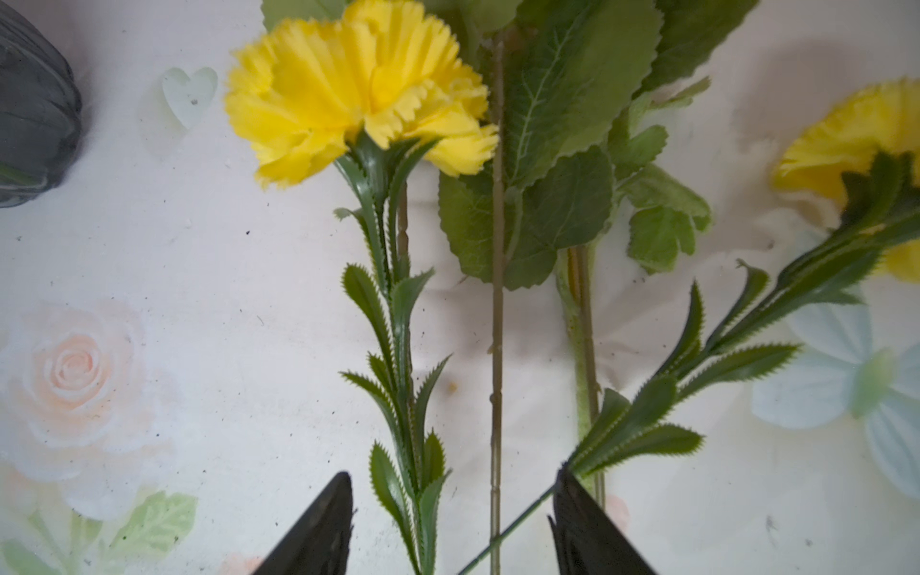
Operator: Could you tell me how far to the left or right the stem @ (500, 39) is from the fingers?
Robot: 14mm to the right
Operator: The stem @ (500, 39): how far in front of the fingers, along the direction the hand points?
Robot: 65mm
Operator: Determine the vertical component, in the gripper camera image, of the stem @ (500, 39)'s offset from the gripper's pointing line.
Robot: 112mm up
